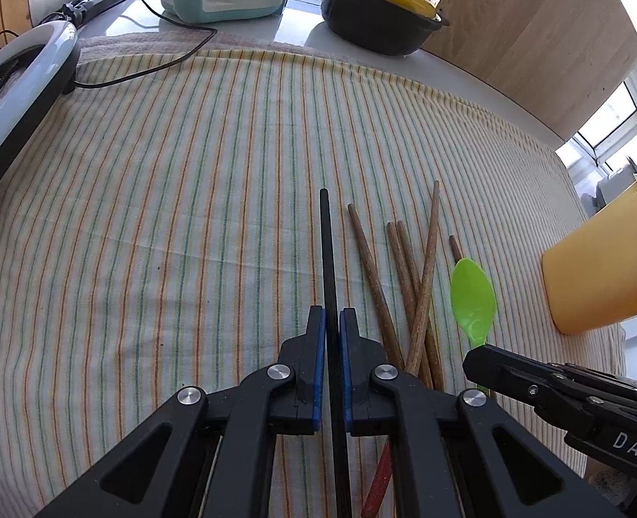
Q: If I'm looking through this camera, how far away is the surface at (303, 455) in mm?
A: Approximately 110mm.
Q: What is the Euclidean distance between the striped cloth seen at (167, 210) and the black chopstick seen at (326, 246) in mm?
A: It's about 86mm.
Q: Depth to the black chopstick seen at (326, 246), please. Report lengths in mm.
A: Around 145mm.
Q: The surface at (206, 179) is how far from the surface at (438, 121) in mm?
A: ~234mm
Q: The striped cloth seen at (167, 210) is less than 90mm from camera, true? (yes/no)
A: No
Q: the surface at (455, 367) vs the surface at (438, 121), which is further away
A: My answer is the surface at (438, 121).
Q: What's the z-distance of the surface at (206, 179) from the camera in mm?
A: 147mm.
